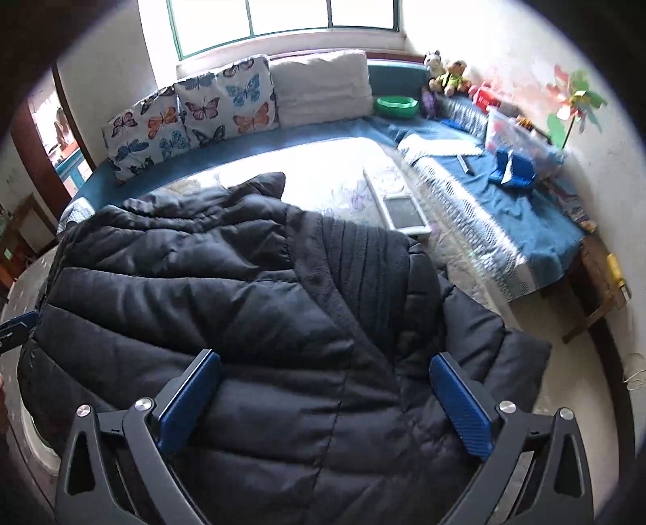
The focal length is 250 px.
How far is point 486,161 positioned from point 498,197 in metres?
0.271

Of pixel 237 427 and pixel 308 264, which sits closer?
pixel 237 427

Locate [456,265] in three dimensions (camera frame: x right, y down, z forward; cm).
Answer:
(12.6, -1.1, 21.1)

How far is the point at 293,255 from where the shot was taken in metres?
0.122

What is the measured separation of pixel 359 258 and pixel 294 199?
19.2 centimetres

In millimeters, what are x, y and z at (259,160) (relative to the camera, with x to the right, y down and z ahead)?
(-97, -178, 341)

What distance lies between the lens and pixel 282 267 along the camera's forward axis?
0.389ft

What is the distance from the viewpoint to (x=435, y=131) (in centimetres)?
98.4

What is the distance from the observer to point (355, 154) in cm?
34.0

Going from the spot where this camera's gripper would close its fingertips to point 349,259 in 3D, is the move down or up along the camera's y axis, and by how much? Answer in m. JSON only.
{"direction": "up", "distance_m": 0.045}

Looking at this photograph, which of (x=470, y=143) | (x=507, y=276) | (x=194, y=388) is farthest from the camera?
(x=470, y=143)

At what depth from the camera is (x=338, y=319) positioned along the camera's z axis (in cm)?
10.5

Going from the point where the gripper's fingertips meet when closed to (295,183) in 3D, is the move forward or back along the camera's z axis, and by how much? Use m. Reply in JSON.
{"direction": "forward", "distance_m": 0.173}

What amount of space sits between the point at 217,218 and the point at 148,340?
8.4cm

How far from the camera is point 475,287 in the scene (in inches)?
7.57

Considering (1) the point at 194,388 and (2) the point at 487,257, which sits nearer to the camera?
(1) the point at 194,388

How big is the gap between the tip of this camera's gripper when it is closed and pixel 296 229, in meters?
0.064

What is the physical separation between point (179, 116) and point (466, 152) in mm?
1409

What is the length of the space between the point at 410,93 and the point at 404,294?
62.08 inches

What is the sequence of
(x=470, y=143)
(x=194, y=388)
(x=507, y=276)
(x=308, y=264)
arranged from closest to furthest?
1. (x=194, y=388)
2. (x=308, y=264)
3. (x=507, y=276)
4. (x=470, y=143)

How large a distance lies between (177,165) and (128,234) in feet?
3.757

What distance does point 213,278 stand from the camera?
113mm

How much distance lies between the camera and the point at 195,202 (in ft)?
0.518

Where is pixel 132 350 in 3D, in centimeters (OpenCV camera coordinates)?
(-9.3, 3.6, 9.0)

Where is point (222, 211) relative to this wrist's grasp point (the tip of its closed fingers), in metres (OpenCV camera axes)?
(-0.066, -0.078, 0.017)

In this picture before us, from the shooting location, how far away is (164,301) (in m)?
0.104

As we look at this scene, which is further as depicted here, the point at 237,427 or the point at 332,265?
the point at 332,265
